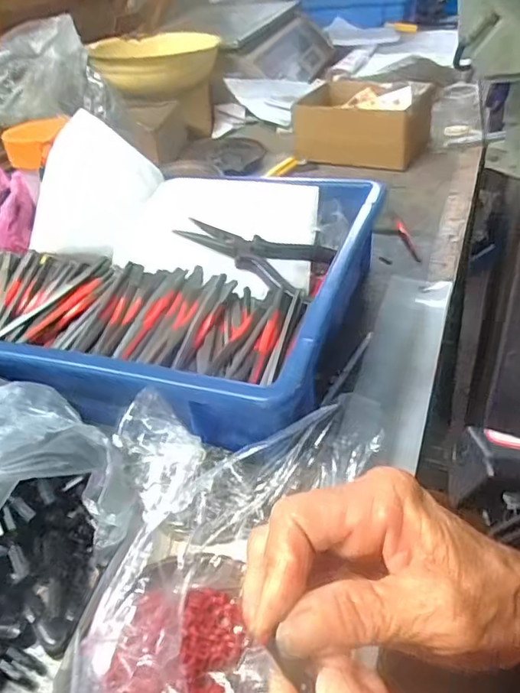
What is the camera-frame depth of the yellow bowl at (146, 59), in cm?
81.8
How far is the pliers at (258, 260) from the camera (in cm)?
49.2
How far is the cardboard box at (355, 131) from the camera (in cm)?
69.8
